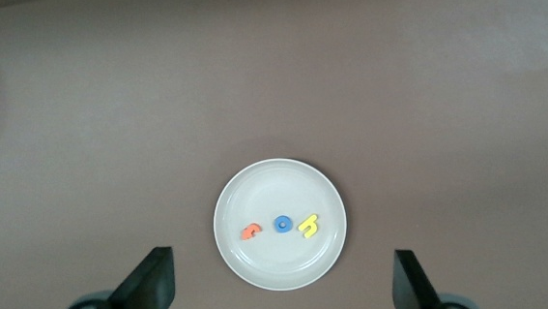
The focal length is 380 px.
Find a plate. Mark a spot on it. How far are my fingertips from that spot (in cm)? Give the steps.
Where the fingertips would meet: pixel (287, 258), depth ≈ 16.4 cm
Plate: pixel (280, 212), depth ≈ 57.8 cm
Ahead = object depth − fingertip depth = 57.8 − 16.4 = 41.4 cm
Right of the fingertips ≈ -3.7 cm
Down from the fingertips ≈ 8.0 cm
Total distance = √(ahead² + right² + down²) = √(41.4² + (-3.7)² + 8.0²) = 42.3 cm
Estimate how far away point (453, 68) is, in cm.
57.8
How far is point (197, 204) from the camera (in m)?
0.583
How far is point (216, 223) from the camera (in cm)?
55.9
